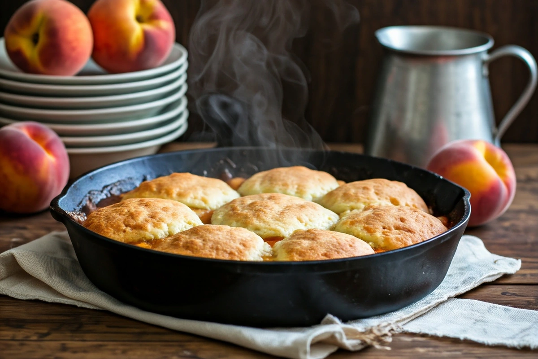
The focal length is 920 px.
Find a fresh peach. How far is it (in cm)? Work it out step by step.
Pixel: (478, 175)
Endpoints: (447, 143), (506, 208)
Size in the image = √((506 − 447)² + (208 − 143)²) = 88 px
Real size ≈ 7.1 cm
Depth = focal length × real size / size in the image = 920 × 7.1 / 88 = 74.2 cm
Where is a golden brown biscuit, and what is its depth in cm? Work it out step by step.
Pixel: (274, 215)
Endpoints: (213, 213), (338, 216)
Size in the image = √((338 − 213)² + (216 − 213)²) = 125 px
Real size ≈ 8.7 cm
Depth = focal length × real size / size in the image = 920 × 8.7 / 125 = 64.0 cm
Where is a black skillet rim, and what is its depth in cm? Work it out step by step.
Pixel: (262, 263)
Endpoints: (49, 208), (466, 224)
Size in the image = √((466 − 49)² + (224 − 208)²) = 417 px
Real size ≈ 25.4 cm
Depth = focal length × real size / size in the image = 920 × 25.4 / 417 = 56.0 cm
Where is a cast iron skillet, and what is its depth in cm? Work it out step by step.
Pixel: (263, 280)
Endpoints: (73, 241), (454, 251)
Size in the image = √((454 − 73)² + (251 − 241)²) = 381 px
Real size ≈ 23.3 cm
Depth = focal length × real size / size in the image = 920 × 23.3 / 381 = 56.3 cm
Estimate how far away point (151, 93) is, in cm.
83.2
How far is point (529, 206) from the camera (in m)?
0.805
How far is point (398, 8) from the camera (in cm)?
99.4
